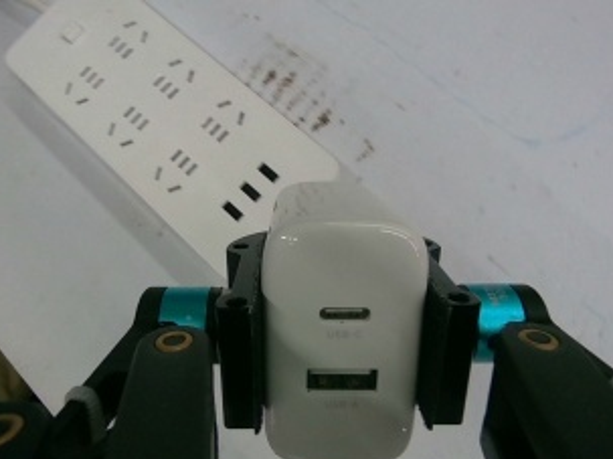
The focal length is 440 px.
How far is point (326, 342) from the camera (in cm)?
8.3
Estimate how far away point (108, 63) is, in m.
0.264
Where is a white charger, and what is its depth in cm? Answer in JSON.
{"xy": [344, 255], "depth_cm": 7.8}
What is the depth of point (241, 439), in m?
0.239
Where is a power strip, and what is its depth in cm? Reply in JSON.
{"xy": [201, 146], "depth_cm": 24.4}
